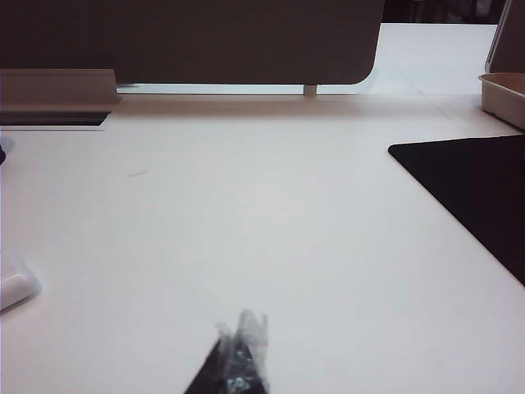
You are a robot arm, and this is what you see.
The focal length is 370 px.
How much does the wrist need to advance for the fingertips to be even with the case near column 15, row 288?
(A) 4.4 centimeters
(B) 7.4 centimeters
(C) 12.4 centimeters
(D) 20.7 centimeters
(C)
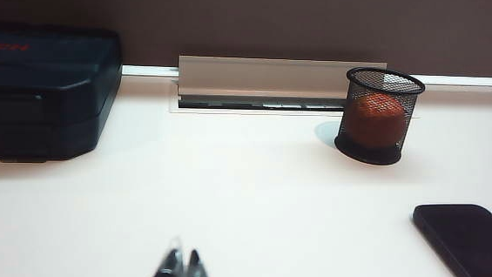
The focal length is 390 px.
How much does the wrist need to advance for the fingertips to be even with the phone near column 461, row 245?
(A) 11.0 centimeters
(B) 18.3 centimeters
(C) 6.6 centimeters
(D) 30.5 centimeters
(B)
